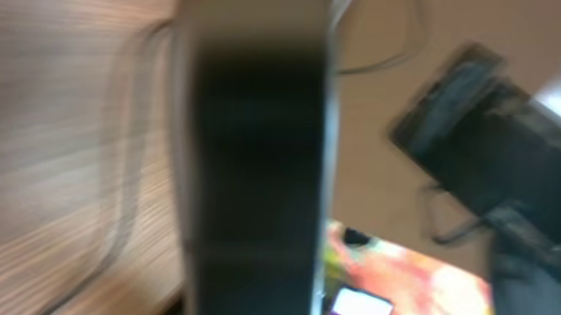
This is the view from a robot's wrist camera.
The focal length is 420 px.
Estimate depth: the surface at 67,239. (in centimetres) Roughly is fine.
28 cm.

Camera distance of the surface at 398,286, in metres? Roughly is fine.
2.47 m.

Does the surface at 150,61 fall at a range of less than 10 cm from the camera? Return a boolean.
False

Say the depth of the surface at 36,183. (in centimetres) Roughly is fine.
24 cm.

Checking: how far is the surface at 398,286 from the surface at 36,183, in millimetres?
2501 mm.

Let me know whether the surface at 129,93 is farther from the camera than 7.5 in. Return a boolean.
True

